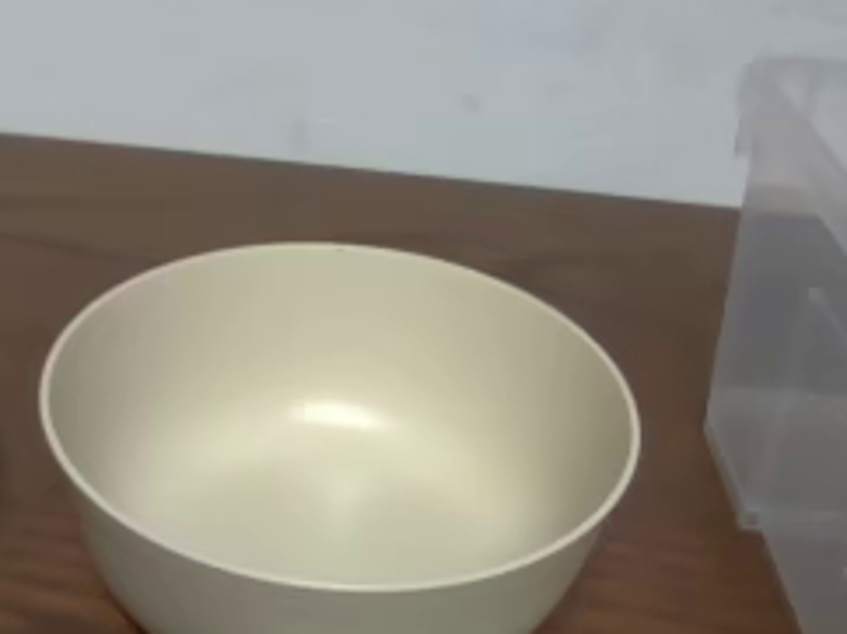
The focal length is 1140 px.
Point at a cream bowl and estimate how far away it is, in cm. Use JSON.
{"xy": [341, 425], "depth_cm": 39.9}
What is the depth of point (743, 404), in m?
0.389
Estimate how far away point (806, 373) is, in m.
0.328
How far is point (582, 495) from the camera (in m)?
0.325
